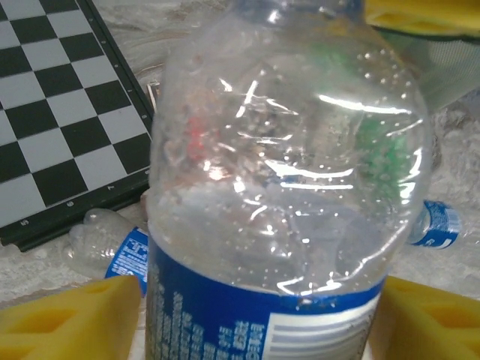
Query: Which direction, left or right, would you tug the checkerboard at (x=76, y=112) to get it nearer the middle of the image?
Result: right
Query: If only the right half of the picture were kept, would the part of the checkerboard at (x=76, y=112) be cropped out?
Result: yes
